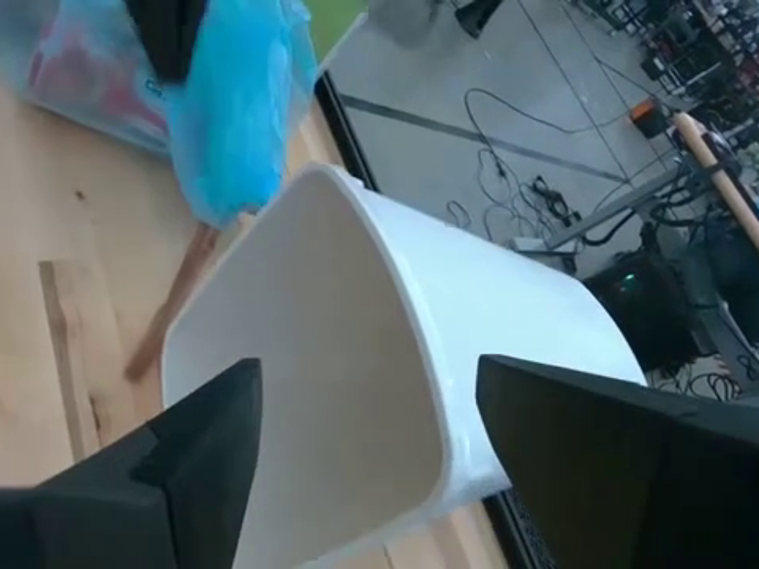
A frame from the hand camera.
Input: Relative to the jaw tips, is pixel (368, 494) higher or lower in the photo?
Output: lower
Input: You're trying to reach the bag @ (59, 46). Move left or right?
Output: left
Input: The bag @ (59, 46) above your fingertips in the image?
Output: yes
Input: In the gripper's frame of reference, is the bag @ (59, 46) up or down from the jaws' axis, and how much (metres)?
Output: up 0.092
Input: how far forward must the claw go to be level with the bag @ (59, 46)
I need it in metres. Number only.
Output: 0.329
